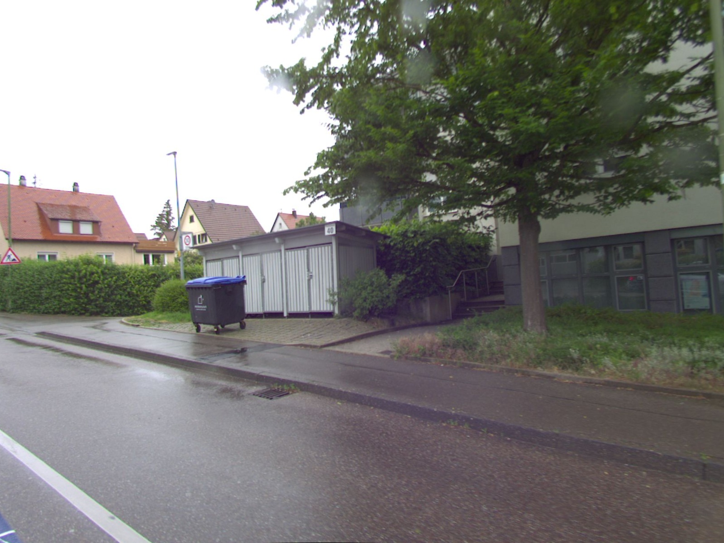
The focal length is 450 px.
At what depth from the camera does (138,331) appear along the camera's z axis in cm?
1167

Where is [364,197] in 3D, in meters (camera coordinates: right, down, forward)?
(0.06, -1.68, 10.61)

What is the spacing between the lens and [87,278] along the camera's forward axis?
18547 mm

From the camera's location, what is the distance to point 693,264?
33.1 ft

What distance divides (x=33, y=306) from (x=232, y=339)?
1395cm

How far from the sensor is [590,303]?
1032cm

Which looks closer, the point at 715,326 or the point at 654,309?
the point at 715,326

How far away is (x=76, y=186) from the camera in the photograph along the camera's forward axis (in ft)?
137

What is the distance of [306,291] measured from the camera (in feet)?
37.6

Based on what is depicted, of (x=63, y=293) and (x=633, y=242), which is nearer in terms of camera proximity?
(x=633, y=242)

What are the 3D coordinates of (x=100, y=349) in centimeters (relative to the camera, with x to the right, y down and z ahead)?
(-581, 168, 960)

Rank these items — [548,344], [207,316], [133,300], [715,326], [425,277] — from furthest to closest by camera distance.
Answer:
[133,300] → [425,277] → [207,316] → [715,326] → [548,344]

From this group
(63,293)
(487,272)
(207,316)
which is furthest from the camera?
(63,293)

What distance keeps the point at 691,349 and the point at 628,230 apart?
5254mm

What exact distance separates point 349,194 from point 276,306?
379 cm

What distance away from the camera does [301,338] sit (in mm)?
9310

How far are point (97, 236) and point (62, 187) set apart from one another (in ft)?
28.0

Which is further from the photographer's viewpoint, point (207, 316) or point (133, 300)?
point (133, 300)

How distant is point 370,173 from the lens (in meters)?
7.96

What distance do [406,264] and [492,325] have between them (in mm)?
4073

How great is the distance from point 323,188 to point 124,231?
39.4 metres

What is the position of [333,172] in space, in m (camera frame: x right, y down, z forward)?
(-0.58, -1.91, 8.91)

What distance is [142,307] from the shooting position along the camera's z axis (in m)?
20.5
